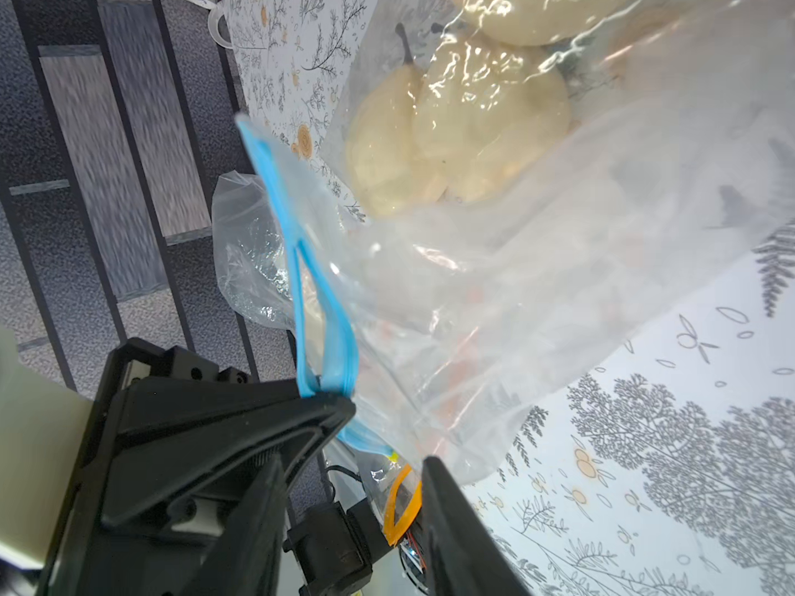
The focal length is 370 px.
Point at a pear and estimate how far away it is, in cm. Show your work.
Location: (492, 118)
Edges: (437, 48), (529, 163)
Apparent span = sqrt((529 - 437)^2 + (163 - 48)^2) = 147 px
True span: about 6.9 cm
Depth = focal length * true span / apparent span = 370 * 6.9 / 147 = 17.4 cm
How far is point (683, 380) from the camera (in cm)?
17.1
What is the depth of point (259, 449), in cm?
12.3
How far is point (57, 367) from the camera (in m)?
0.56
